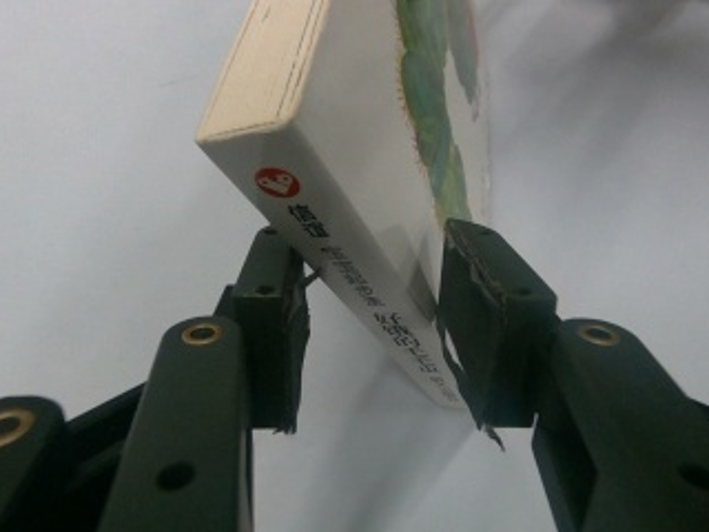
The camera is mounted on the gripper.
The point at 224,256 or the point at 158,375: which one is farther away from the camera? Answer in JSON. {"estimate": "point at 224,256"}
Which has more distance from the camera: the point at 399,391 or the point at 424,100? Answer in JSON. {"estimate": "point at 399,391"}
Depth to the point at 455,209, please. Measure in inches. Answer in JSON. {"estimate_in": 5.9}
I'd like the distance from the camera to the point at 180,52. Measure in inches. Answer in JSON. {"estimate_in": 9.7}
Give me the range from the camera to the point at 289,322. Measure in inches. Answer in JSON. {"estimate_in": 3.2}
